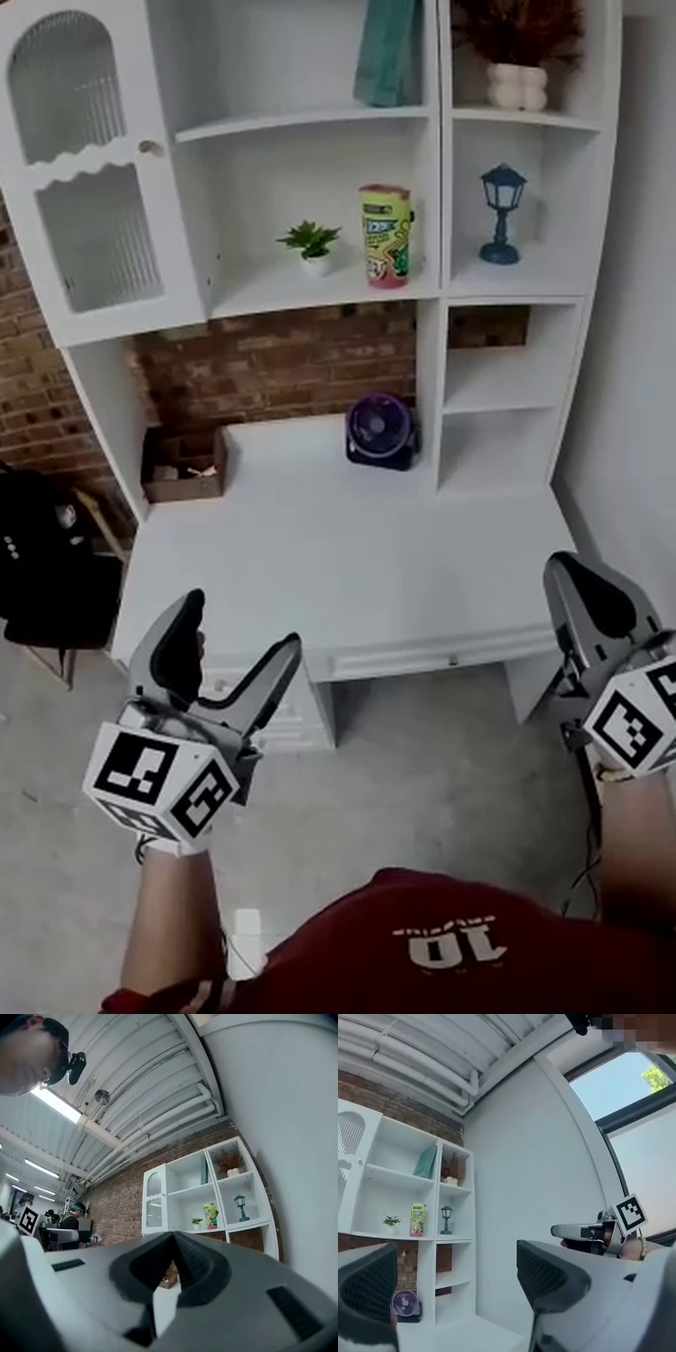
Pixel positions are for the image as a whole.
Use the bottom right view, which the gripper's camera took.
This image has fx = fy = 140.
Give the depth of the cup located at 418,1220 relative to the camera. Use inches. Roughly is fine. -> 23 in
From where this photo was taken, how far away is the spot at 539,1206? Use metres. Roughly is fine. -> 0.89 m
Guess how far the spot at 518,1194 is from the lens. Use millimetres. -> 986 mm
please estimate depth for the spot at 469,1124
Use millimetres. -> 1524 mm
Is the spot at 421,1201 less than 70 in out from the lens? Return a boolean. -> true
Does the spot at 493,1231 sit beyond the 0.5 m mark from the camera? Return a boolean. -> true
